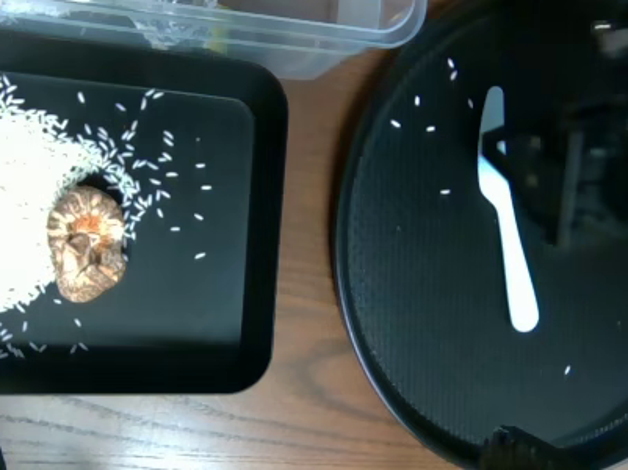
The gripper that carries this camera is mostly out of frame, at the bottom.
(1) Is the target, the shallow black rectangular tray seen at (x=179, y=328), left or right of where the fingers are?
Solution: left
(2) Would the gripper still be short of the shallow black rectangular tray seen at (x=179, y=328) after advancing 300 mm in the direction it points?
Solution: nope
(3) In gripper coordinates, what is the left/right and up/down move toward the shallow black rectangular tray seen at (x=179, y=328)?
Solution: left 41 mm, down 100 mm
